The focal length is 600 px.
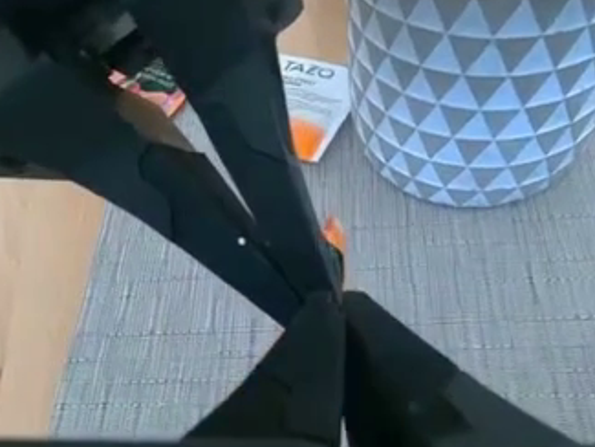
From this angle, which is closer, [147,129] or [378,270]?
[147,129]

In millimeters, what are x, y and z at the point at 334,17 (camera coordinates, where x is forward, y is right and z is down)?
(413, 25, -142)

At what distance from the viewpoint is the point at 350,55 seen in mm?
282

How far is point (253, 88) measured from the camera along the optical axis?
116 millimetres

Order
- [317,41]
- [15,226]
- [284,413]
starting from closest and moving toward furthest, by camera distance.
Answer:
[284,413] < [15,226] < [317,41]

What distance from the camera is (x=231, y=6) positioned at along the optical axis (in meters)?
0.11

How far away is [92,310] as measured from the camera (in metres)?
0.30

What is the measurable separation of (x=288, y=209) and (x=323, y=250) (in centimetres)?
1.3

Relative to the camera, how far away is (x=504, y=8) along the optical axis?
0.687 feet

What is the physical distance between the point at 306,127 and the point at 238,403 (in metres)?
0.29

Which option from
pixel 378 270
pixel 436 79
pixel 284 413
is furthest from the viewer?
pixel 378 270

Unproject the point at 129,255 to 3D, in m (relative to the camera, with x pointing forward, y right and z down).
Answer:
(0.315, -0.090, 0.017)

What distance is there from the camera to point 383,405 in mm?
78

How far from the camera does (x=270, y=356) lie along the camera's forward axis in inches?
3.11

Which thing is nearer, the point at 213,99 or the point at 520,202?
the point at 213,99

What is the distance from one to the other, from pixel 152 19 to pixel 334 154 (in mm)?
237

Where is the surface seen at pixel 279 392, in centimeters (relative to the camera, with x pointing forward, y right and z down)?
(6.9, -0.2, 2.0)

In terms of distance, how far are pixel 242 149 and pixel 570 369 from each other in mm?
198

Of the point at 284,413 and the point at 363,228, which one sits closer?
the point at 284,413

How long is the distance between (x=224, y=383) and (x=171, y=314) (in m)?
0.05

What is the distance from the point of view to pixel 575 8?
211mm

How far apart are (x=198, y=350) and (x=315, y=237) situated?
0.562 ft

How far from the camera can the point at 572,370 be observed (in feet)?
0.82
